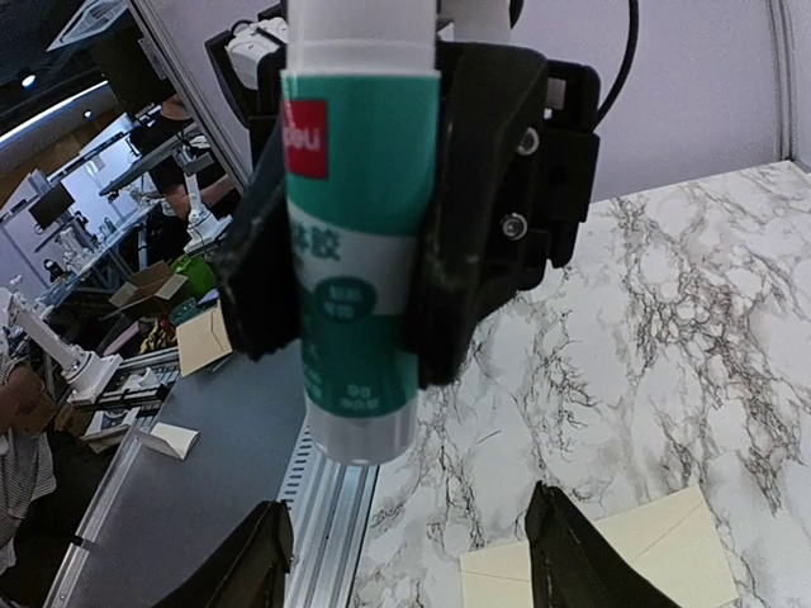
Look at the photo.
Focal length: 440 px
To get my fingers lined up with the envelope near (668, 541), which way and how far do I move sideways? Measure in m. Right: 0.220 m.
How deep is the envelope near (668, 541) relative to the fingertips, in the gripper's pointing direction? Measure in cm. Around 9.4 cm.
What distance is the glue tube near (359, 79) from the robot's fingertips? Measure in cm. Around 9.1 cm.
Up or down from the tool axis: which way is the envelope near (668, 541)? Down.
